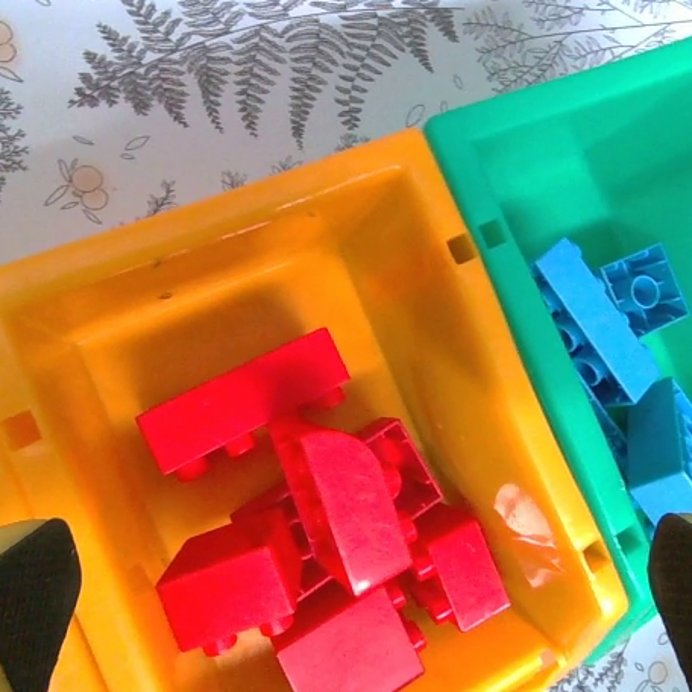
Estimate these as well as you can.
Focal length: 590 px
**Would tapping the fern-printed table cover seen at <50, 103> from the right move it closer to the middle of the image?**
no

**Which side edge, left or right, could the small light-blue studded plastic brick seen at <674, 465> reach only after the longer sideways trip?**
left

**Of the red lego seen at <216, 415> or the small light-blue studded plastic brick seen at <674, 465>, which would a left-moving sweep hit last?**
the red lego

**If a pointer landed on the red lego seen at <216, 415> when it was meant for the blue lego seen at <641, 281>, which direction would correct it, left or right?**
right

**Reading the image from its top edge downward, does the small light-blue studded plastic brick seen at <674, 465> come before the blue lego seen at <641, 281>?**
no

